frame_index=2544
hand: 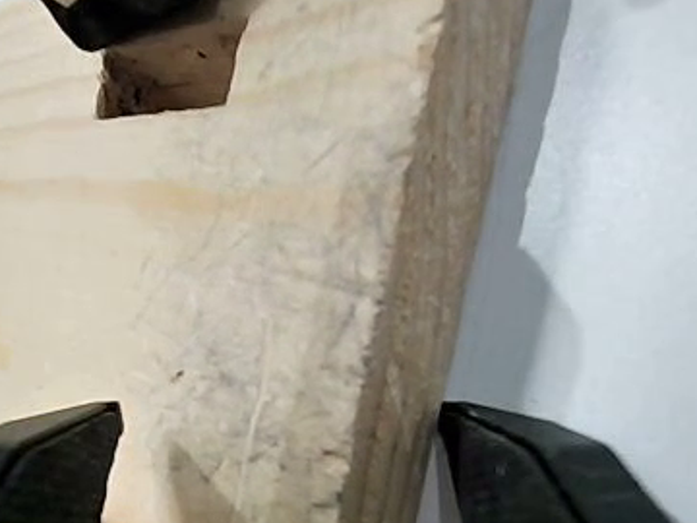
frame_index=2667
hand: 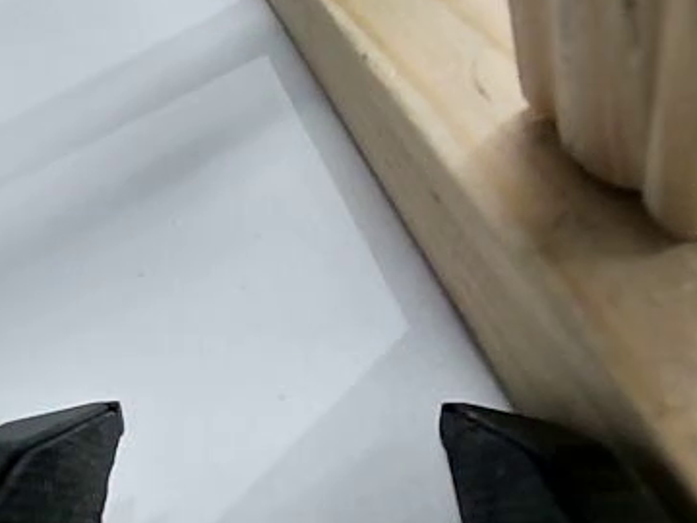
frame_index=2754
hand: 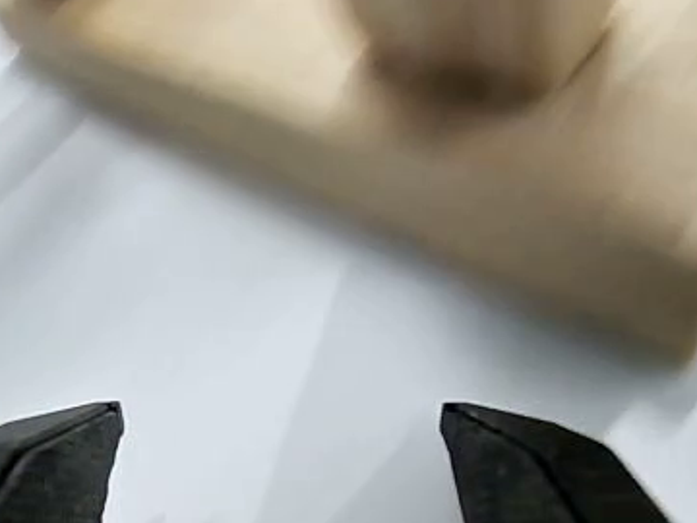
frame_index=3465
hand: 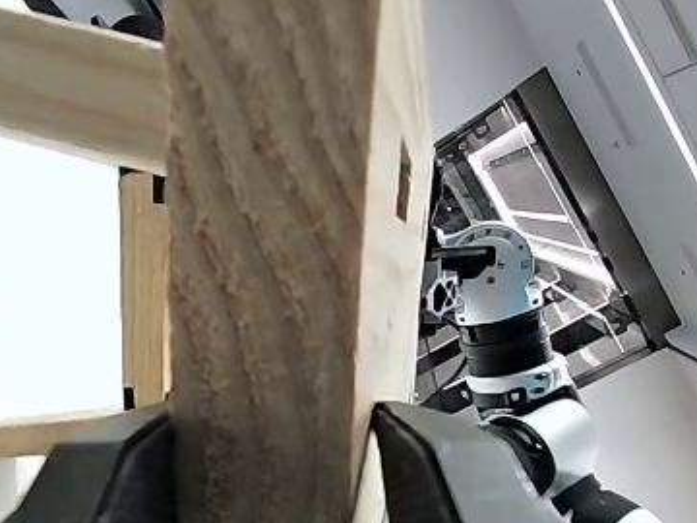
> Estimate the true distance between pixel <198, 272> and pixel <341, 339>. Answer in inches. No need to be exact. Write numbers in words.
one inch
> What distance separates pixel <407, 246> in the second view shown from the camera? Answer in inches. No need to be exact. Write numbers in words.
five inches
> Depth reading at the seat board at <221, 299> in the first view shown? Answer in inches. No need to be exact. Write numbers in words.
four inches
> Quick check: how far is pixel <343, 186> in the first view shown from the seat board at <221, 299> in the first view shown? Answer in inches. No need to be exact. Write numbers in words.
one inch
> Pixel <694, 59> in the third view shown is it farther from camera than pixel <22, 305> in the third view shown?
nope
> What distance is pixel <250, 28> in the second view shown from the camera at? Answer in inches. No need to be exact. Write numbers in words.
nine inches
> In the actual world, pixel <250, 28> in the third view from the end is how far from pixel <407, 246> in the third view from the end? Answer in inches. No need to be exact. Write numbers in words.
five inches
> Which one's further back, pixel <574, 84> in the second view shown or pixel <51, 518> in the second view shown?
pixel <574, 84> in the second view shown
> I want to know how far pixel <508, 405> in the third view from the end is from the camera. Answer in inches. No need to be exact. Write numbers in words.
four inches
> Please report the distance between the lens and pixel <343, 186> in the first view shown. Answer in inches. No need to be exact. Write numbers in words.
four inches
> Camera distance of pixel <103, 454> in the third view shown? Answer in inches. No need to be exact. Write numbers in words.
three inches
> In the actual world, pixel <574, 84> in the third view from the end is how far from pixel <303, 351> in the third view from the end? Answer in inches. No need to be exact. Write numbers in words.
three inches
